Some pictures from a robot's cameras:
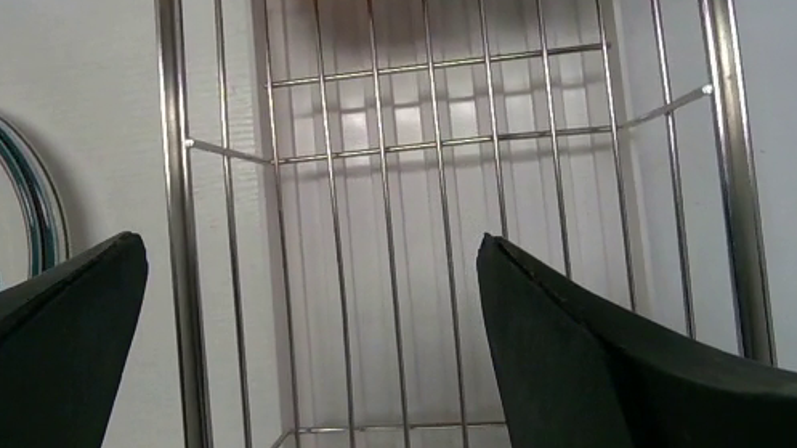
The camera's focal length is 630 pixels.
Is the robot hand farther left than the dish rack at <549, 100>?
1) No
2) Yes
2) Yes
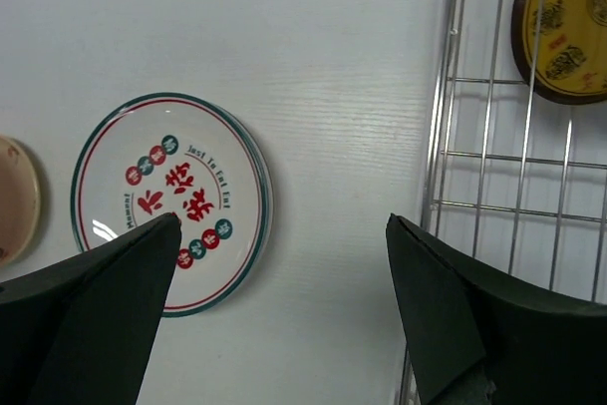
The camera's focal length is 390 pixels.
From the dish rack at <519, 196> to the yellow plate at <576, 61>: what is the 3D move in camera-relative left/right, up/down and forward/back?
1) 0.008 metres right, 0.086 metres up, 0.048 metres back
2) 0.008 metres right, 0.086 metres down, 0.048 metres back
1) 0.008 metres right, 0.086 metres up, 0.048 metres back
